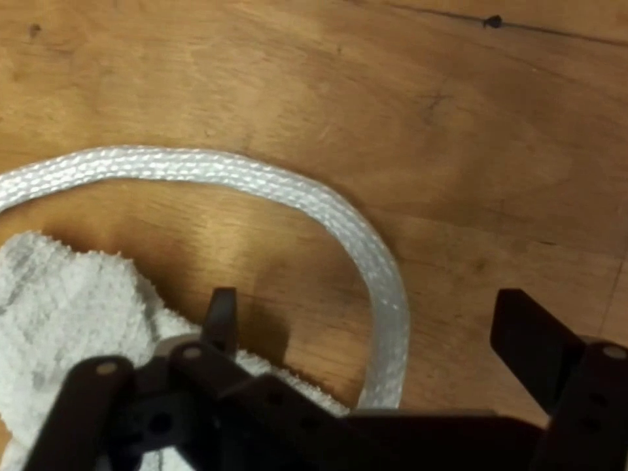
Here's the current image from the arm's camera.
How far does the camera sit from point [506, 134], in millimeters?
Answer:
187 millimeters or so.
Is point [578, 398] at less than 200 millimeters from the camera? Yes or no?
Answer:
yes
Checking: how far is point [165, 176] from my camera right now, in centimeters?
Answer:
Roughly 19.0 centimeters from the viewpoint.
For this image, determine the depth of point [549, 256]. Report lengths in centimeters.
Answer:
I'd estimate 19.3 centimeters.
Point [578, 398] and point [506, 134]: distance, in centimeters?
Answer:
About 11.7 centimeters.
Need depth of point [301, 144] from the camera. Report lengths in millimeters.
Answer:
192 millimeters from the camera.
